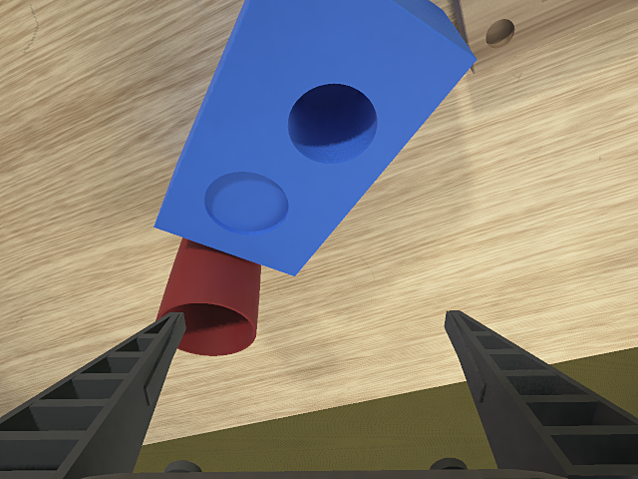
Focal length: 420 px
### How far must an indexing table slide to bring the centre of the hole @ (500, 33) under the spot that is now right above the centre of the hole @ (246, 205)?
12 centimetres

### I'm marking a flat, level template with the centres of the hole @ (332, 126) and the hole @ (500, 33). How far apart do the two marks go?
7 centimetres

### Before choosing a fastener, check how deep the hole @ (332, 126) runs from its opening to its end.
5 centimetres

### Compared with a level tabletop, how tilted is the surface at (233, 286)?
89 deg

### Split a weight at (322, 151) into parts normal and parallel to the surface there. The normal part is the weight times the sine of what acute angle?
0 deg

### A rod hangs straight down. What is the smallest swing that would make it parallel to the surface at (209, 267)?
1 deg

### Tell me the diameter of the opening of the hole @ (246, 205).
4 centimetres

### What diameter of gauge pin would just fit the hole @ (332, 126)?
3 centimetres

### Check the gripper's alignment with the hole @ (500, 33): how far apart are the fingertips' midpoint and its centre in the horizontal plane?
9 centimetres

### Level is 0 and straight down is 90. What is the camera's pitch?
45 deg

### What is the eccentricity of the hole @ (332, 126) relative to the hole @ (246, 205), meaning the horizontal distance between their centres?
5 centimetres

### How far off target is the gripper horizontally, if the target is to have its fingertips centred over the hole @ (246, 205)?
4 centimetres

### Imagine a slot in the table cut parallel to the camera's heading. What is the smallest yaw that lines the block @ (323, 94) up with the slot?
32 deg

